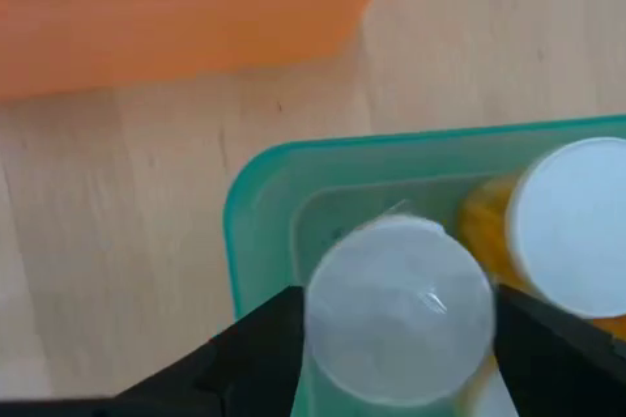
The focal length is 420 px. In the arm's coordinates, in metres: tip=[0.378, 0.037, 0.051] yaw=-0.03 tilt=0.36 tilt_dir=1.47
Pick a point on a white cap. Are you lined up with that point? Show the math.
White cap: pixel (400, 310)
Going straight down, the gripper lands at: (404, 307)
Offset right in the image ≈ -0.002 m
Offset up in the image ≈ 0.002 m
Image right, in the arm's axes = (cos(yaw), sin(yaw)) = (cos(-0.03), sin(-0.03)) = (1.000, -0.030)
Image up, in the arm's axes = (-sin(yaw), cos(yaw)) = (0.030, 1.000)
Move = offset right × image right + offset up × image up = -0.002 × (1.000, -0.030) + 0.002 × (0.030, 1.000) = (-0.002, 0.002) m
New position = tip + move = (0.378, 0.037) + (-0.002, 0.002) = (0.376, 0.039) m
Length of the move = √((-0.002)² + 0.002²) = 0.003 m
Lined up (within 0.02 m)? 0.003 < 0.02, so yes
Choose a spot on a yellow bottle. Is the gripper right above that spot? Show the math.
Yellow bottle: pixel (600, 229)
Going straight down, the gripper lands at: (404, 307)
Offset right in the image ≈ 0.048 m
Offset up in the image ≈ 0.020 m
Image right, in the arm's axes = (cos(yaw), sin(yaw)) = (cos(-0.03), sin(-0.03)) = (1.000, -0.030)
Image up, in the arm's axes = (-sin(yaw), cos(yaw)) = (0.030, 1.000)
Move = offset right × image right + offset up × image up = 0.048 × (1.000, -0.030) + 0.020 × (0.030, 1.000) = (0.049, 0.019) m
New position = tip + move = (0.378, 0.037) + (0.049, 0.019) = (0.427, 0.056) m
Length of the move = √(0.049² + 0.019²) = 0.053 m
Lined up (within 0.02 m)? 0.053 ≥ 0.02, so no
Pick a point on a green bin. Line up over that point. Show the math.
Green bin: pixel (259, 196)
Going straight down, the gripper lands at: (404, 307)
Offset right in the image ≈ -0.050 m
Offset up in the image ≈ 0.034 m
Image right, in the arm's axes = (cos(yaw), sin(yaw)) = (cos(-0.03), sin(-0.03)) = (1.000, -0.030)
Image up, in the arm's axes = (-sin(yaw), cos(yaw)) = (0.030, 1.000)
Move = offset right × image right + offset up × image up = -0.050 × (1.000, -0.030) + 0.034 × (0.030, 1.000) = (-0.049, 0.036) m
New position = tip + move = (0.378, 0.037) + (-0.049, 0.036) = (0.329, 0.073) m
Length of the move = √((-0.049)² + 0.036²) = 0.061 m
Lined up before moving (within 0.02 m)? 0.061 ≥ 0.02, so no
